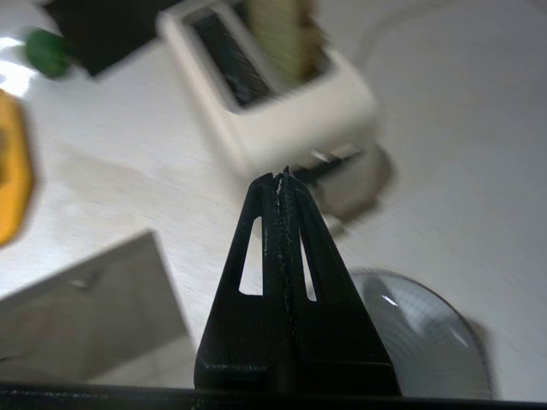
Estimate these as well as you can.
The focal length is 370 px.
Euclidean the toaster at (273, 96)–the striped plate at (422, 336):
24.0 centimeters.
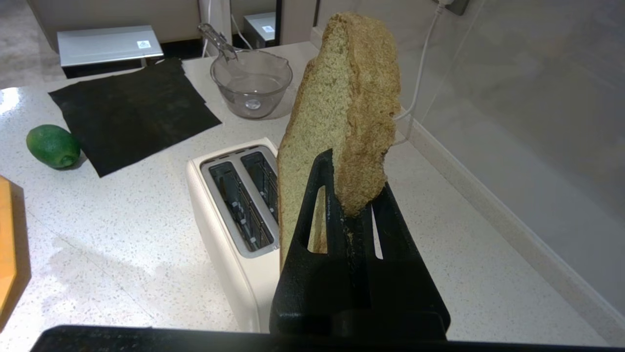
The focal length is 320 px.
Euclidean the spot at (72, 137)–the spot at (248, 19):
182.7 centimeters.
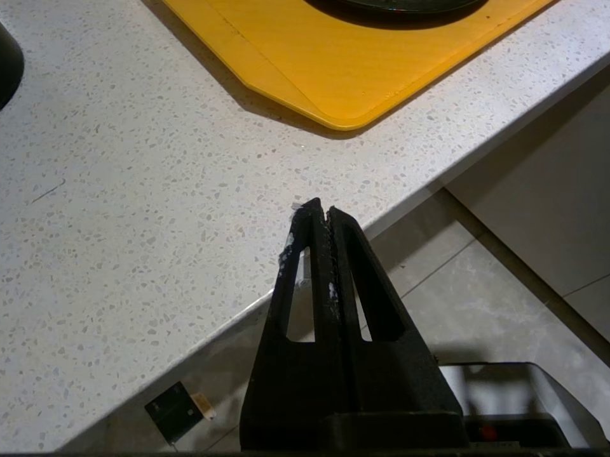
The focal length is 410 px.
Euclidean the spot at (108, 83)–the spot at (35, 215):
11.7 centimeters.
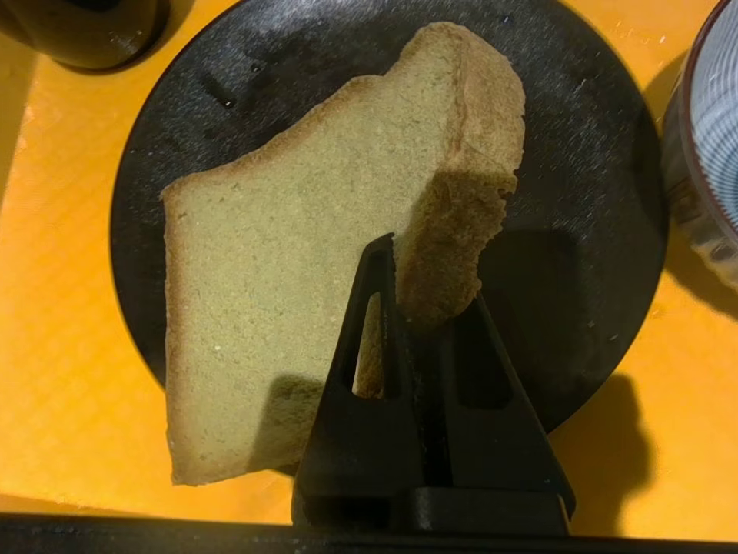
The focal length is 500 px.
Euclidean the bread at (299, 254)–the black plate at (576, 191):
9.8 centimeters.
